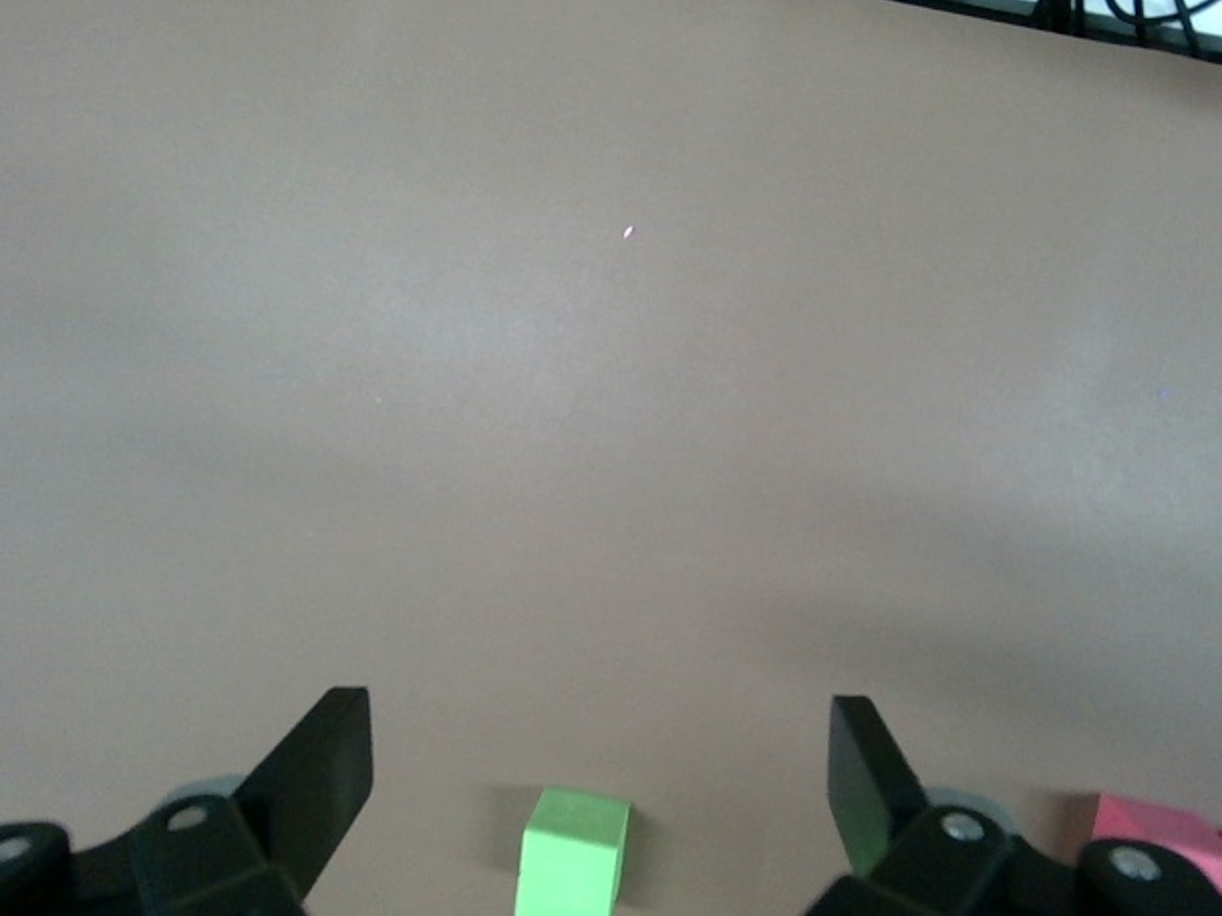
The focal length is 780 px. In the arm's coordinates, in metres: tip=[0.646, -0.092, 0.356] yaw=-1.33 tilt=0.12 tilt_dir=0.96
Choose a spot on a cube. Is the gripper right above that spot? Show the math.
Cube: pixel (574, 836)
Going straight down, the gripper lands at: (679, 534)
Gap right in the picture ≈ -0.067 m
Gap up in the picture ≈ -0.183 m
Picture right, in the arm's axes = (cos(yaw), sin(yaw)) = (cos(-1.33), sin(-1.33)) = (0.238, -0.971)
Picture up, in the arm's axes = (-sin(yaw), cos(yaw)) = (0.971, 0.238)
Move = gap right · picture right + gap up · picture up = -0.067 · (0.238, -0.971) + (-0.183) · (0.971, 0.238) = (-0.194, 0.022) m
New position = tip + move = (0.646, -0.092) + (-0.194, 0.022) = (0.452, -0.070) m
Length of the move = √((-0.194)² + 0.022²) = 0.195 m
Lined up (within 0.02 m)? 0.195 ≥ 0.02, so no
